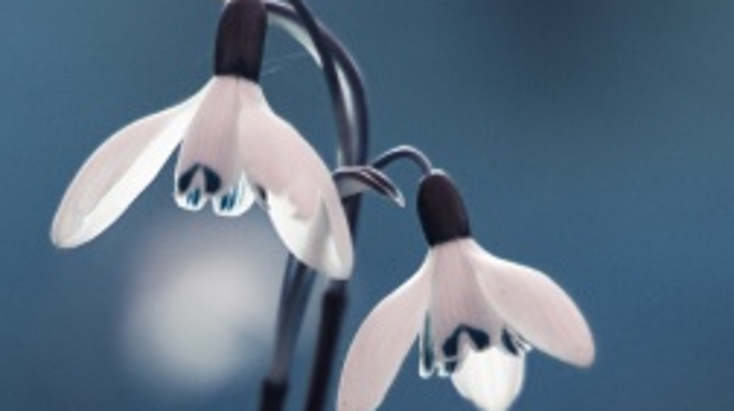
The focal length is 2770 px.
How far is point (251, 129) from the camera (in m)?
0.262
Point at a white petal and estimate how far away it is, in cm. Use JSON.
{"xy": [295, 188], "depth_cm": 25.6}
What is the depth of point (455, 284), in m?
0.268
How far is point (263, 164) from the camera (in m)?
0.259
